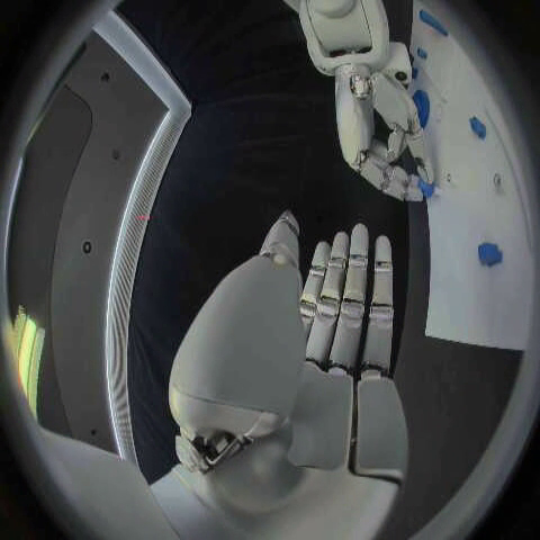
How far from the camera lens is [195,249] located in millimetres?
608

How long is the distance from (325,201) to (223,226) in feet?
1.308

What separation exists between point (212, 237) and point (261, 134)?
458 millimetres

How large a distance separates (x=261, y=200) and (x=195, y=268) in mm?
344

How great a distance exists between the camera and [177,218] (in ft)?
2.256

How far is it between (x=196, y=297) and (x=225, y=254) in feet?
0.601

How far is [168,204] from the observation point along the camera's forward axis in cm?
74.6

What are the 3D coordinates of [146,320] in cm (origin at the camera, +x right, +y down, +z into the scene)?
(-66.5, 21.4, 63.7)

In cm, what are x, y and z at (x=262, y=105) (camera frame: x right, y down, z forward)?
(-5.5, -75.2, 68.6)

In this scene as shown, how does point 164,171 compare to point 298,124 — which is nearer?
point 298,124

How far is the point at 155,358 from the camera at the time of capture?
0.574 m

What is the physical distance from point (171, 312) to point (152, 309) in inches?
6.64

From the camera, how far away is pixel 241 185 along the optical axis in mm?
597

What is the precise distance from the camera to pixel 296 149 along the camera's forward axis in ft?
1.822

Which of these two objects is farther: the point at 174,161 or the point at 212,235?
the point at 174,161

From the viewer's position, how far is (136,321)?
66.9cm

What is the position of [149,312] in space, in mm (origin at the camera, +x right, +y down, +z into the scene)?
(-644, 178, 640)

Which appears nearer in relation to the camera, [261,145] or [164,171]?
[261,145]

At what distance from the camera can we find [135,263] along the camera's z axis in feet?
2.574

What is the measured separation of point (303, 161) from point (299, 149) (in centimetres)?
6.2

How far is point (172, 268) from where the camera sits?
632 mm
